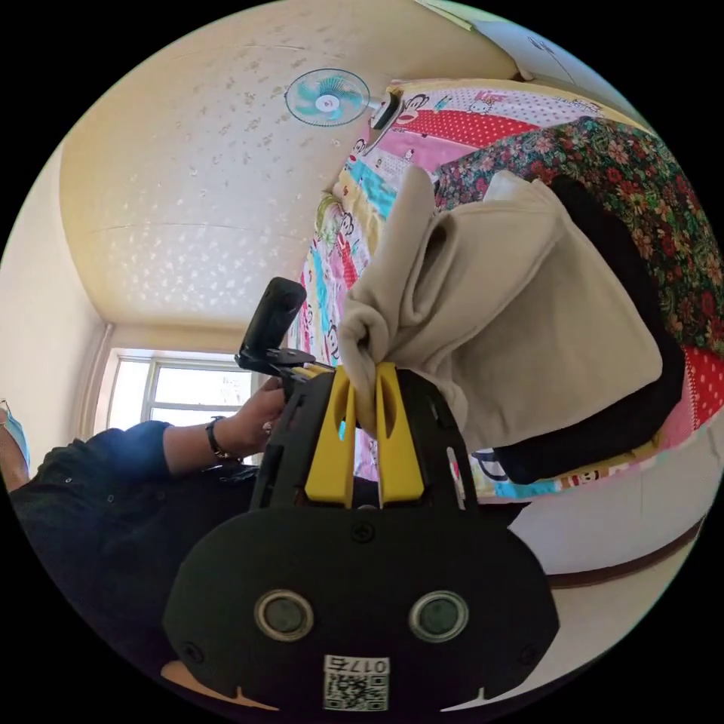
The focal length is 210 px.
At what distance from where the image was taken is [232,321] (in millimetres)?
1939

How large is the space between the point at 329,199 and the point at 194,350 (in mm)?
1916

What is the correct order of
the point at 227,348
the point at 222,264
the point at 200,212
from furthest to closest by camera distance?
the point at 227,348 > the point at 222,264 > the point at 200,212

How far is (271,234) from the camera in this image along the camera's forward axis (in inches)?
47.97

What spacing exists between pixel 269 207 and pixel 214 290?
0.919 metres

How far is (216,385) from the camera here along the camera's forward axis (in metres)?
2.012

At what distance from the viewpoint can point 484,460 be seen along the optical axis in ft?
0.905

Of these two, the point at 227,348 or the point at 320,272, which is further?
the point at 227,348

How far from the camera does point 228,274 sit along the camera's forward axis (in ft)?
4.657

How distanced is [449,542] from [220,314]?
234.1cm

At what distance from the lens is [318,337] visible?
3.478ft

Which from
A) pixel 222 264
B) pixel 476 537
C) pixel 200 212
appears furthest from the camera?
pixel 222 264

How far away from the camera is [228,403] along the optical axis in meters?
2.014

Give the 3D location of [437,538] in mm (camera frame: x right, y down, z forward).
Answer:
(19, 43, 42)

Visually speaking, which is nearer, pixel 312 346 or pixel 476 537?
pixel 476 537

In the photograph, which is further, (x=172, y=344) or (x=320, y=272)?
(x=172, y=344)

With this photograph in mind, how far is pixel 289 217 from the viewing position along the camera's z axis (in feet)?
3.713

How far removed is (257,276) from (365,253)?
1302 mm

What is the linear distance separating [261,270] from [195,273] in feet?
1.876

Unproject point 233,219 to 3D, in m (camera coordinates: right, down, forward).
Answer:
(-0.842, -0.990, 1.024)

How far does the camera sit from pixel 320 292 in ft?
3.630

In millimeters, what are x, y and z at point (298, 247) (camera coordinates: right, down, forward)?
(-469, -911, 1371)

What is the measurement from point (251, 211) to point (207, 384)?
1.789 meters
